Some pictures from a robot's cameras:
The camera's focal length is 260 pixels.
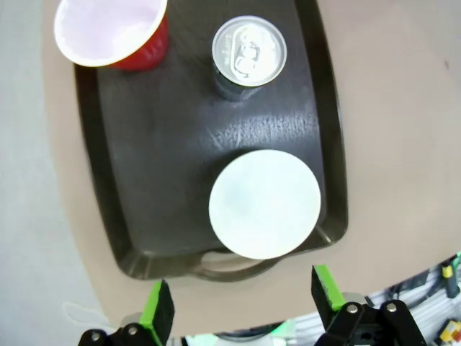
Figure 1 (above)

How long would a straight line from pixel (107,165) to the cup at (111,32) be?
160mm or so.
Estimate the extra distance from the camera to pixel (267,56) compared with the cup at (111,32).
25mm more distance.
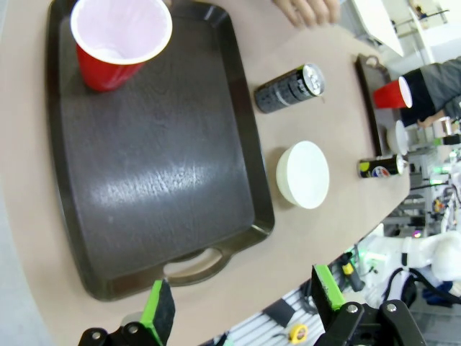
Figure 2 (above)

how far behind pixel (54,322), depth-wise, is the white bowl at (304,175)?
196mm more distance.
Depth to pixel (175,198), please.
340mm.
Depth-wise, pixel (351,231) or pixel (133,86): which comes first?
Pixel (133,86) is closer.
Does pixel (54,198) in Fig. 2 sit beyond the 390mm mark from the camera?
no
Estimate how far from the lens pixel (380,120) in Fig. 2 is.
Estimated at 653mm.
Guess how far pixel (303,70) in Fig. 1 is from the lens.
The camera is 274mm from pixel (303,70) in Fig. 1.
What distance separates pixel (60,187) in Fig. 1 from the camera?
282mm or so.
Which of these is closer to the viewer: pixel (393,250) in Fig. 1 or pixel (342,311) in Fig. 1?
Pixel (342,311) in Fig. 1 is in front.
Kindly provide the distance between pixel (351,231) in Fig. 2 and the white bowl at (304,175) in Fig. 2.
Roughly 223mm in a straight line.
